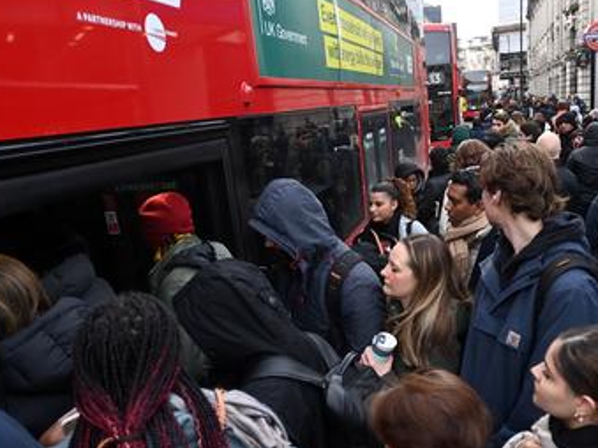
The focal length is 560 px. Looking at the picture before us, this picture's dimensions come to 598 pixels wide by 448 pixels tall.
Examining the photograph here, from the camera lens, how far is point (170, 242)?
9.55 ft

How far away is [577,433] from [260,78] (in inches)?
89.6

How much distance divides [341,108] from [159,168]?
3.01 metres

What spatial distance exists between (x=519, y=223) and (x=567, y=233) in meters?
0.20

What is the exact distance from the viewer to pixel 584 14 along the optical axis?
29545 mm

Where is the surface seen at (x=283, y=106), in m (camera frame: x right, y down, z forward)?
(-0.08, -0.70, 3.39)

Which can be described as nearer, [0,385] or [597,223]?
[0,385]

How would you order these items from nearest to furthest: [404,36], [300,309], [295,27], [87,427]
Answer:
[87,427] → [300,309] → [295,27] → [404,36]

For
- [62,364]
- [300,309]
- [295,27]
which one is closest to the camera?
[62,364]

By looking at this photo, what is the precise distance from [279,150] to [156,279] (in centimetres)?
108

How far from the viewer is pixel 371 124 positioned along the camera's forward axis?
20.6 feet

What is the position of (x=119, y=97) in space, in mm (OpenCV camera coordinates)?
(-582, -418, 1941)

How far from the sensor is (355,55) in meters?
5.43

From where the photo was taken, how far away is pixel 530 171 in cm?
223

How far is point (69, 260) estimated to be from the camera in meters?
2.41

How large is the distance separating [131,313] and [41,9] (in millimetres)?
865

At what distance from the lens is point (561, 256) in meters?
2.13

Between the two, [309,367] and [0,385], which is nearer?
[0,385]

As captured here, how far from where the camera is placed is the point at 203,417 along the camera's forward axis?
1.40 meters

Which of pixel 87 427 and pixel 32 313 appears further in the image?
pixel 32 313

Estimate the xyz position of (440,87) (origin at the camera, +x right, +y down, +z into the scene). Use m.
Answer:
(4.22, -4.08, 16.31)

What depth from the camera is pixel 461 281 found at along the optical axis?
9.12ft

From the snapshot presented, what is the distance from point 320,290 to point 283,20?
1.74 meters
